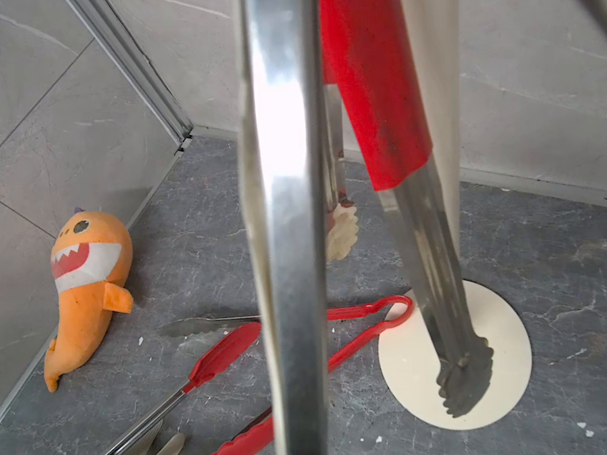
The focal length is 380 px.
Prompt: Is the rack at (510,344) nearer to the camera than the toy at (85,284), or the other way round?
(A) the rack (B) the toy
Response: (A) the rack

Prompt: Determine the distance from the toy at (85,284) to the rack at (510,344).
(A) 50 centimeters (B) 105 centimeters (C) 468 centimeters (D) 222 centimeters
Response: (A) 50 centimeters

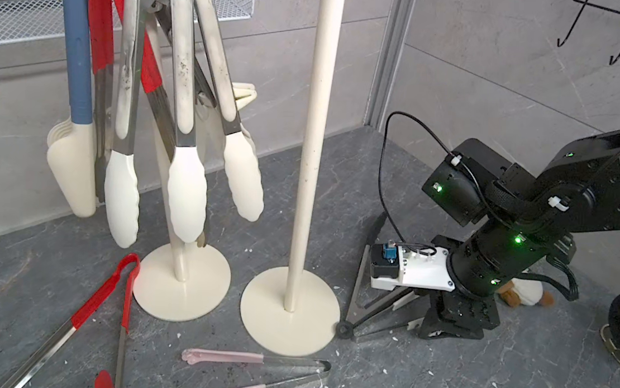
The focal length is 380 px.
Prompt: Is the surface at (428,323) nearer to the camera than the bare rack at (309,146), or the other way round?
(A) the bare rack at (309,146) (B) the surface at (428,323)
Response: (A) the bare rack at (309,146)

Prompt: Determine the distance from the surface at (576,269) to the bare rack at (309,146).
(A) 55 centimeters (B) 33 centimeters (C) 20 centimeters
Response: (A) 55 centimeters

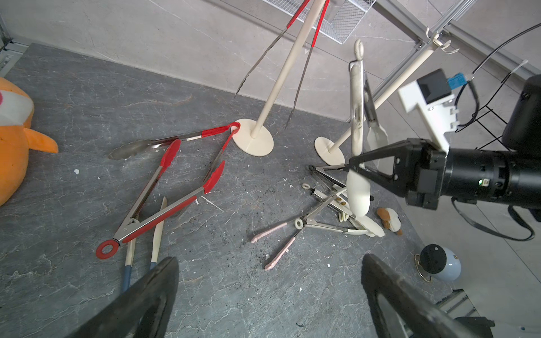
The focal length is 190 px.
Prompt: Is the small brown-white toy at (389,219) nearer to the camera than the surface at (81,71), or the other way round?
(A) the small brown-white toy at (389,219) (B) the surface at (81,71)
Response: (B) the surface at (81,71)

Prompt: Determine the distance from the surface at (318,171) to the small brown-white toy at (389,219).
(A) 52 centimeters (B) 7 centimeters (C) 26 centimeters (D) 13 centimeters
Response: (C) 26 centimeters

